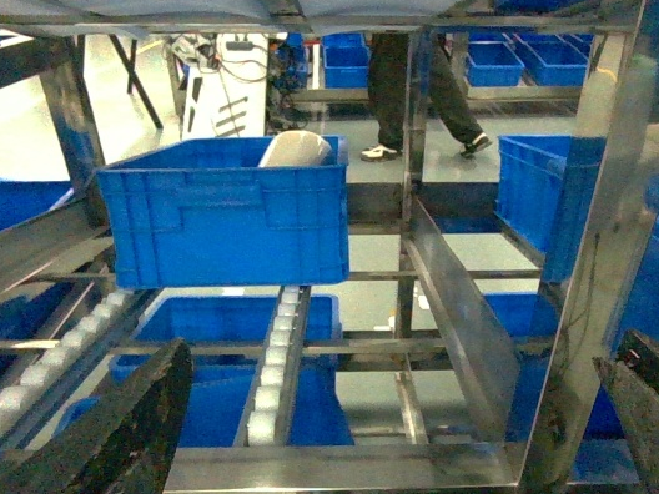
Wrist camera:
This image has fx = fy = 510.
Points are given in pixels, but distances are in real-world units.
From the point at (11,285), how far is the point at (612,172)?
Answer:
847 mm
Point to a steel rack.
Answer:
(599,180)
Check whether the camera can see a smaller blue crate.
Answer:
Yes
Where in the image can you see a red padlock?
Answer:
Not found
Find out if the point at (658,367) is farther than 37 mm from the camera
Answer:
Yes
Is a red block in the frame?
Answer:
No
